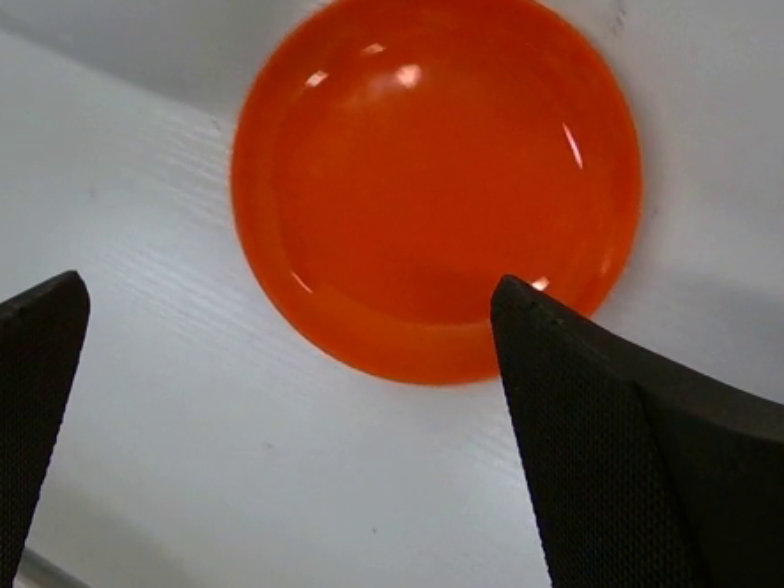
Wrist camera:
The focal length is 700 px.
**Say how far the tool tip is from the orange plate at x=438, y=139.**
0.131 m

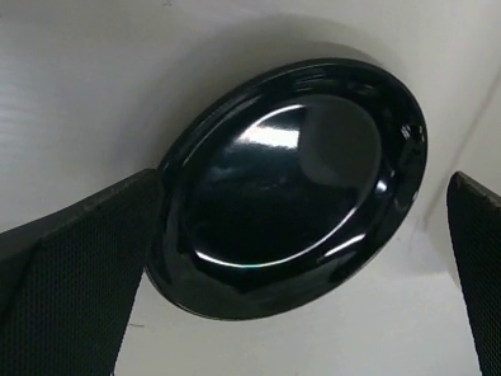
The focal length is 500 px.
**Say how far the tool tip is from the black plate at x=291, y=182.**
0.090 m

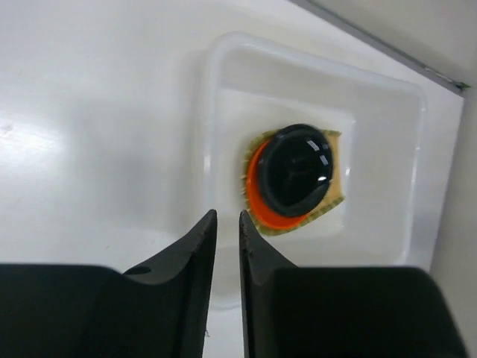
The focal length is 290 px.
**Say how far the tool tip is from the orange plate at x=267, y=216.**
0.307 m

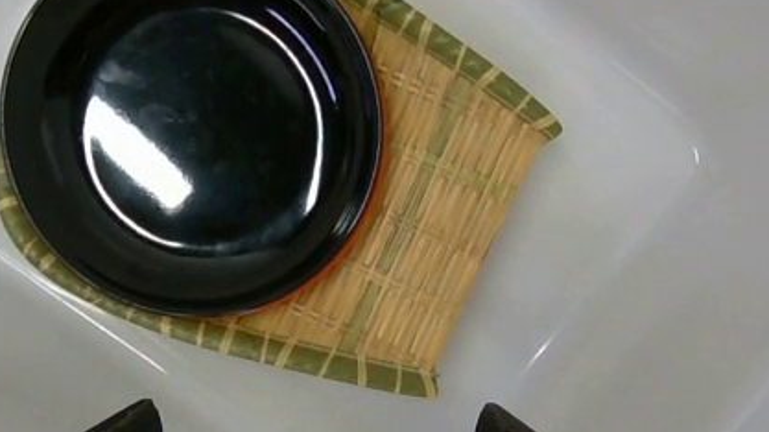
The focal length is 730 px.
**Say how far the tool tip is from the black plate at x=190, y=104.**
0.189 m

